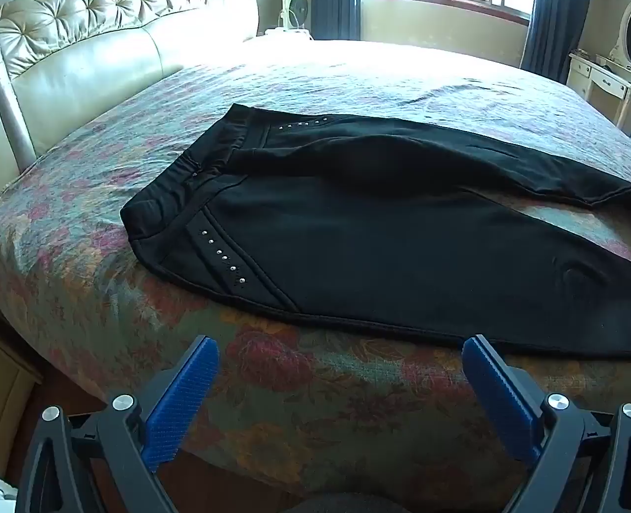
Prompt: Pixel <96, 211> — depth?
a: 0.047 metres b: 0.179 metres c: 0.092 metres d: 0.351 metres
Response: d

Prompt: Let me know the depth of pixel <237, 457>.
a: 0.024 metres b: 0.112 metres c: 0.051 metres d: 0.243 metres
Response: d

Prompt: For this image, determine the depth of pixel <438, 343>.
a: 0.206 metres b: 0.442 metres
Response: a

Prompt: What's the z-distance of pixel <323, 22> from the camera?
a: 1.564 metres b: 2.306 metres
Response: b

Prompt: Okay, pixel <393, 34> versus pixel <370, 140>: which one's closer to the camera?
a: pixel <393, 34> b: pixel <370, 140>
Response: b

Prompt: What's the camera's distance to pixel <373, 50>?
a: 4.223 metres b: 1.065 metres c: 2.120 metres
Response: b

Prompt: Compute the norm of the vector from pixel <373, 50> to pixel <237, 457>.
a: 5.860 metres b: 2.854 metres c: 0.677 metres d: 1.390 metres
Response: d

